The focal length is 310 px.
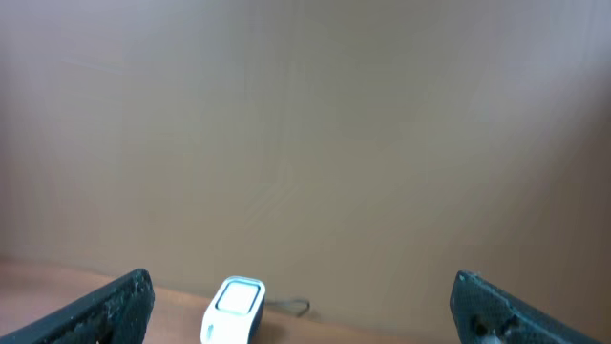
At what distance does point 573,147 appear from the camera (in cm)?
56.9

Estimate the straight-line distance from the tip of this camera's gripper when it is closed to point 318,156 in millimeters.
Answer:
579

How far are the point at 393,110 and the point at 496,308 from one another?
592mm

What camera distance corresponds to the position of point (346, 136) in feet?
2.14

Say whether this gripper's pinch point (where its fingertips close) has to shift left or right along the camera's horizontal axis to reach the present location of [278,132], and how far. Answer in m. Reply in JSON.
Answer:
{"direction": "left", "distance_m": 0.053}

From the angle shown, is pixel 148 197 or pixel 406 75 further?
pixel 148 197

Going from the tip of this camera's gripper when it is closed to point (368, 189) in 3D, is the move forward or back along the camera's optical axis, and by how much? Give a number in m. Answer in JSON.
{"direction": "forward", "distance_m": 0.559}

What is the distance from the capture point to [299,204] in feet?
2.26

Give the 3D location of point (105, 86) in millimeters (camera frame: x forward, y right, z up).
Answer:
(755, -485, 207)

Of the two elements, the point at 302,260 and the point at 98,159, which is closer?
the point at 302,260

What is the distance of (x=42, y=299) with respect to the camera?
663 mm

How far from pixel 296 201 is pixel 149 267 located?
0.42m

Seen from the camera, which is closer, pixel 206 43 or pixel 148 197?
pixel 206 43

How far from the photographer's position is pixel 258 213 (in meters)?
0.71

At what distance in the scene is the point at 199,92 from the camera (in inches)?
27.91

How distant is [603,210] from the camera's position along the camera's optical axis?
0.57 m

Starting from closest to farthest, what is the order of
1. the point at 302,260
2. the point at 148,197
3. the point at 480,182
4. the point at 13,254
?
the point at 480,182 < the point at 302,260 < the point at 148,197 < the point at 13,254

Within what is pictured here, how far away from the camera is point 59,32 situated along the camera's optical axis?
2.518ft

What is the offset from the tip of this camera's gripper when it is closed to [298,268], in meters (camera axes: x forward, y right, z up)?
(0.603, -0.010, -0.186)

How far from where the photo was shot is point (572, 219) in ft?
1.90

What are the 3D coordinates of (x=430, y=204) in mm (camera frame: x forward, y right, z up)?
(630, 260, -68)

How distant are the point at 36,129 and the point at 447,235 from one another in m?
1.04

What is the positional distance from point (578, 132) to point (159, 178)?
877 millimetres

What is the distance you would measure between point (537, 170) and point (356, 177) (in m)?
0.34

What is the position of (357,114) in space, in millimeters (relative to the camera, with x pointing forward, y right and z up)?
(644, 114, 118)

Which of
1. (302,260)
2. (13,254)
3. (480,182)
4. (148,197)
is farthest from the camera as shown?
(13,254)

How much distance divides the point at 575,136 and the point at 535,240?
20.8 centimetres
